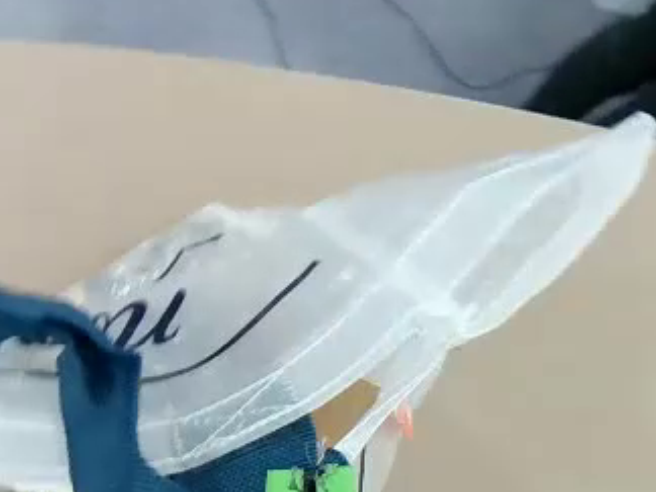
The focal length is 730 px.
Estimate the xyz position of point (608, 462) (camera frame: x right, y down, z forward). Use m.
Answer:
(0.218, 0.164, 0.520)

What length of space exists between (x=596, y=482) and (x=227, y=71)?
1.360 feet

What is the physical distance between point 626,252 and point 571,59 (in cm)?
96.5

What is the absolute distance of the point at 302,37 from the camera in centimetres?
161.7

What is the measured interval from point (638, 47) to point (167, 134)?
1016 millimetres

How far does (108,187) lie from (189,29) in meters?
1.177

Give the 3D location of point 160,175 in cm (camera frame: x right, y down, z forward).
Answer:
(-11.4, -5.0, 49.1)

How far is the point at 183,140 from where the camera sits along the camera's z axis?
0.501m

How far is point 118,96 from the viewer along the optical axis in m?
0.496

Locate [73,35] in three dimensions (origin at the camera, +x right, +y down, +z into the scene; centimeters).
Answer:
(-55.2, -47.0, 150.0)

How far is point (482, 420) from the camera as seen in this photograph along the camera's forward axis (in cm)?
50.4

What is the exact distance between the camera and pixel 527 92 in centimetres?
174.3

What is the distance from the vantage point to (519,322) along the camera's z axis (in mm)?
531

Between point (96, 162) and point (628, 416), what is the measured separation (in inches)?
17.43

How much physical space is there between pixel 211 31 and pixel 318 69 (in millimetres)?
253

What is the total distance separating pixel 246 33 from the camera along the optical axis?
1586 millimetres

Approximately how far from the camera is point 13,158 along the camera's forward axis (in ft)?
1.533

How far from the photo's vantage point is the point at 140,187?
0.486 meters
